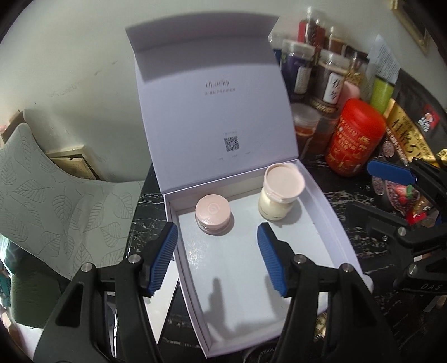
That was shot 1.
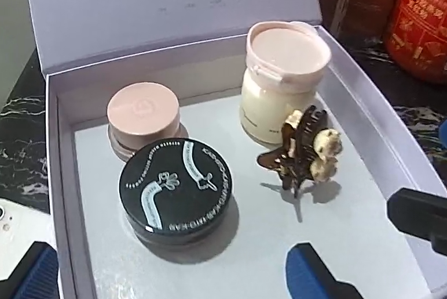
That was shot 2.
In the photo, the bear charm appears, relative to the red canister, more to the left.
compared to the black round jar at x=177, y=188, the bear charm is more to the right in this shot.
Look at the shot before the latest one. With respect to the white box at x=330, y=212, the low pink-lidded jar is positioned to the left in the frame.
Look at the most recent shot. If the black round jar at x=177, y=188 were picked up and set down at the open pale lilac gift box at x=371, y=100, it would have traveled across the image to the right.
